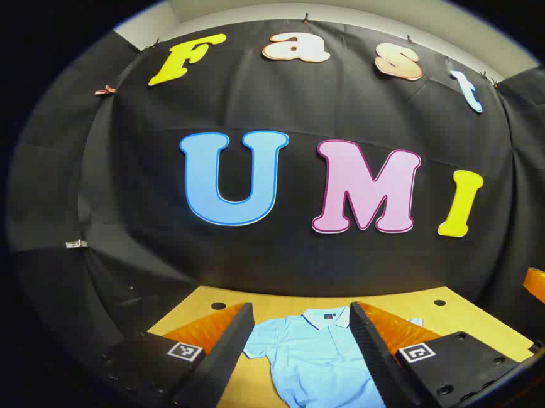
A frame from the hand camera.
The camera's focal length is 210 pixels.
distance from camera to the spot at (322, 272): 0.634 metres.
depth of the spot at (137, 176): 0.612 metres.
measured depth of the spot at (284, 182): 0.583 metres.
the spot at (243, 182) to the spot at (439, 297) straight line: 0.899 metres.
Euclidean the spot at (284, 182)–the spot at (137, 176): 0.534 metres.
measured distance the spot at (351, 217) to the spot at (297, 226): 0.165 metres.
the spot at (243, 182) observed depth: 0.588 metres.
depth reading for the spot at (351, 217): 0.579 metres.
